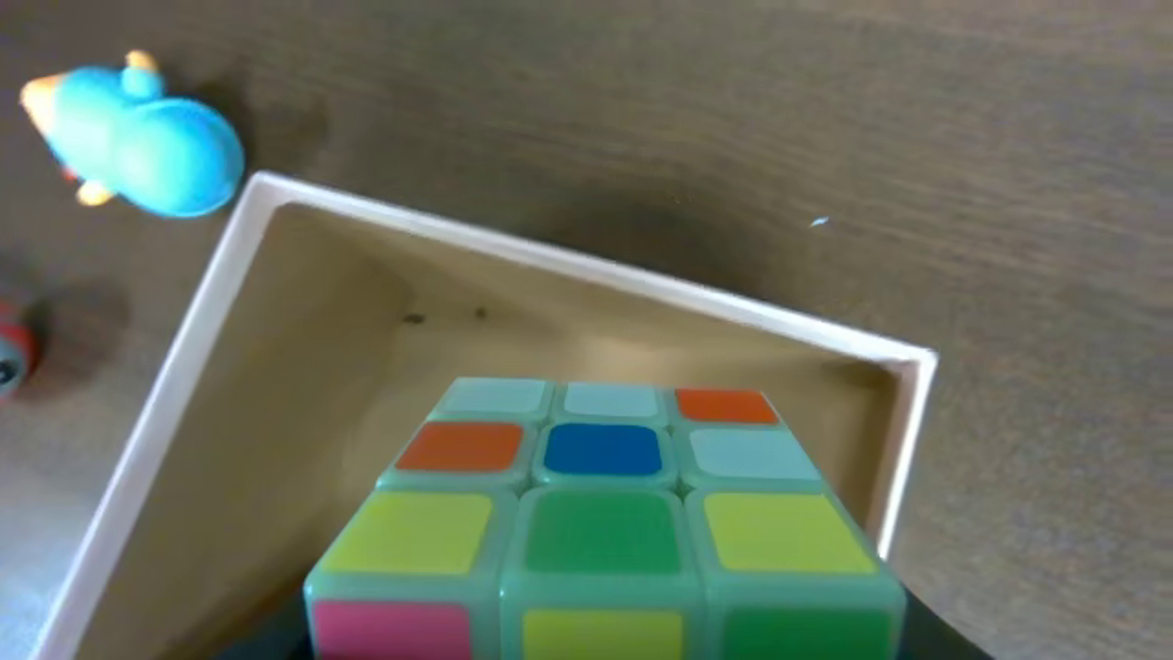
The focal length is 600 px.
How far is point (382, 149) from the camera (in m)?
0.300
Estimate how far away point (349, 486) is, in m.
0.257
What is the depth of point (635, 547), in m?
0.064
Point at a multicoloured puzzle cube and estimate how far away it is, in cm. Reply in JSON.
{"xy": [605, 569], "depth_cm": 6.1}
